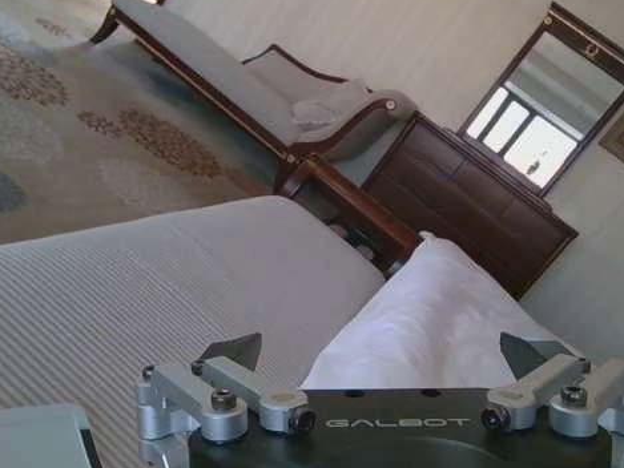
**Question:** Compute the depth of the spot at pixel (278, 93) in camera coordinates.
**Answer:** 3.54 m

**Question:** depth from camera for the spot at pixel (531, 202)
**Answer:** 2.87 m

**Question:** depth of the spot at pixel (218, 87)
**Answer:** 3.12 m

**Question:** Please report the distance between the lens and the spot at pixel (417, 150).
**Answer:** 3.04 m

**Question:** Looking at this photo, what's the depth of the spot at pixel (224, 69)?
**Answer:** 3.15 m

